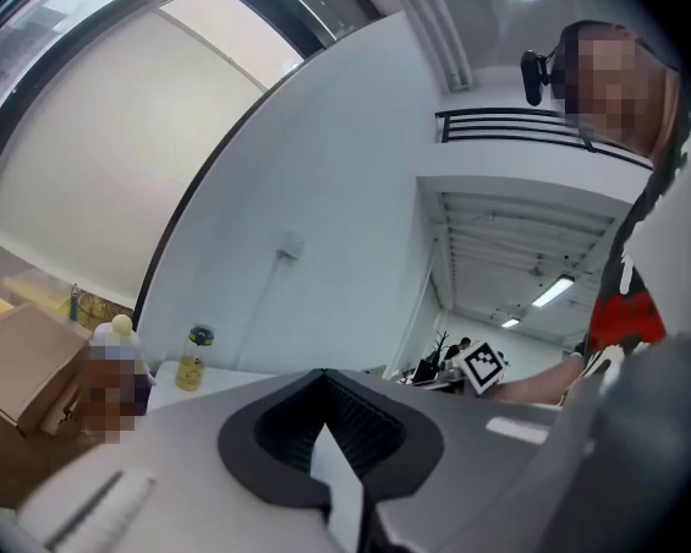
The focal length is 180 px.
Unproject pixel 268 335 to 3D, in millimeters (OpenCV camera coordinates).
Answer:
(-301, 236, 668)

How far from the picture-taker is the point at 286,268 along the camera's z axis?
67.6 centimetres

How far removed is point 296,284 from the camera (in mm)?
730

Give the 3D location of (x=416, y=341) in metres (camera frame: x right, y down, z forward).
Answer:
(1.491, 1.349, 3.639)

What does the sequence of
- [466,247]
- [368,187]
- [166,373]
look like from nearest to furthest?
[166,373], [368,187], [466,247]

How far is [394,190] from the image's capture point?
1203 mm

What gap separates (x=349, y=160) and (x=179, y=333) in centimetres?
97.0

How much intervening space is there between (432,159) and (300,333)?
1.766 metres

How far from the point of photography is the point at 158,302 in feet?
1.110

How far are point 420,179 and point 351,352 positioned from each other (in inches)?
61.05

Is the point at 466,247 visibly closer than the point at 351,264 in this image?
No

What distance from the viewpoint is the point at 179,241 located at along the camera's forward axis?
0.362 m

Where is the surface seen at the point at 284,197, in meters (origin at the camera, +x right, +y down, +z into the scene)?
(-0.210, -0.279, 0.597)

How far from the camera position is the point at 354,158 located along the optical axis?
0.828 metres

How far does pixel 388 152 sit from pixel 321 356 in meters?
1.310

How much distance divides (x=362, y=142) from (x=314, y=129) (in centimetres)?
33.3

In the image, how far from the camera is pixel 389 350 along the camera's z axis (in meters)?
1.877

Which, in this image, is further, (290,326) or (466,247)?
(466,247)

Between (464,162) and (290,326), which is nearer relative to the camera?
(290,326)

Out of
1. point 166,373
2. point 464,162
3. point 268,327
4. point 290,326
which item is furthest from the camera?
point 464,162

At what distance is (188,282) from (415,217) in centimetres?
170.3

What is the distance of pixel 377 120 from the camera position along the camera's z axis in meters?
0.907

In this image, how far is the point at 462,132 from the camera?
1.602 metres
